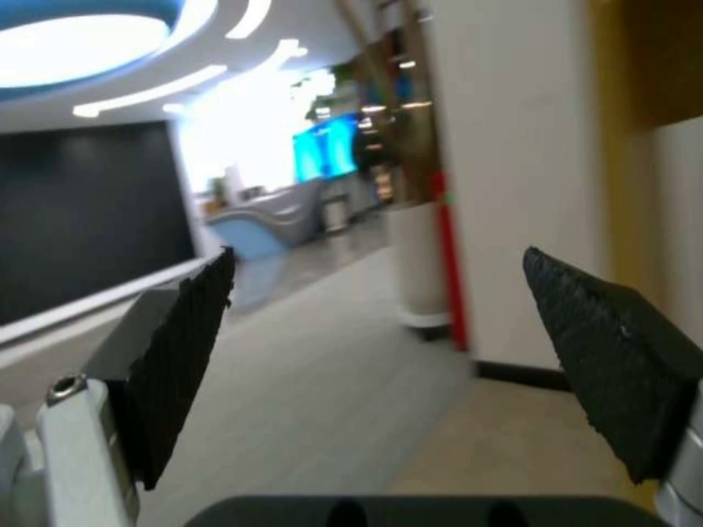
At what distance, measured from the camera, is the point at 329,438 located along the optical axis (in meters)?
1.232

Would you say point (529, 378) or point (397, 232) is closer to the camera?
point (529, 378)

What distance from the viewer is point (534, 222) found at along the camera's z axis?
1.002 meters

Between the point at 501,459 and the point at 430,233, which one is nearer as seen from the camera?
the point at 501,459

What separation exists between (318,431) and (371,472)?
316 mm

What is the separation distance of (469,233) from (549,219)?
0.242 meters

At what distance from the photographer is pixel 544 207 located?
973mm

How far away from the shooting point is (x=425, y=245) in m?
1.597

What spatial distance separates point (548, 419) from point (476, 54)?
795 millimetres

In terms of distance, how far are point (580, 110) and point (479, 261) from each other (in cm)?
42.6

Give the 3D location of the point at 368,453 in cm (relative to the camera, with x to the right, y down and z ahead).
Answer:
(5.3, 43.6, 109.8)

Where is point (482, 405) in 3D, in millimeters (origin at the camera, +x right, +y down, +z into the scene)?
(416, 334, 1123)

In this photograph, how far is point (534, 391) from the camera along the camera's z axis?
110.2cm

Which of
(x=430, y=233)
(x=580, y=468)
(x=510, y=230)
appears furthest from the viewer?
(x=430, y=233)

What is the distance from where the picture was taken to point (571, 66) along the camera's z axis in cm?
85.2

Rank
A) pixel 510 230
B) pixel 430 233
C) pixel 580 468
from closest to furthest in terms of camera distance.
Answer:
pixel 580 468 → pixel 510 230 → pixel 430 233

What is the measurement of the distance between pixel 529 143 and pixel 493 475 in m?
0.655

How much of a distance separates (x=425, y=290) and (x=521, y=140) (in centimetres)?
76.5

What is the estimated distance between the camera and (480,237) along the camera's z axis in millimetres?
1129

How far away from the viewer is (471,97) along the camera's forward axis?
104.0 centimetres

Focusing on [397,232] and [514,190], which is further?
[397,232]

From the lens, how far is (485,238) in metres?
1.118

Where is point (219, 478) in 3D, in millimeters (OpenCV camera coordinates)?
(-451, 546, 1212)
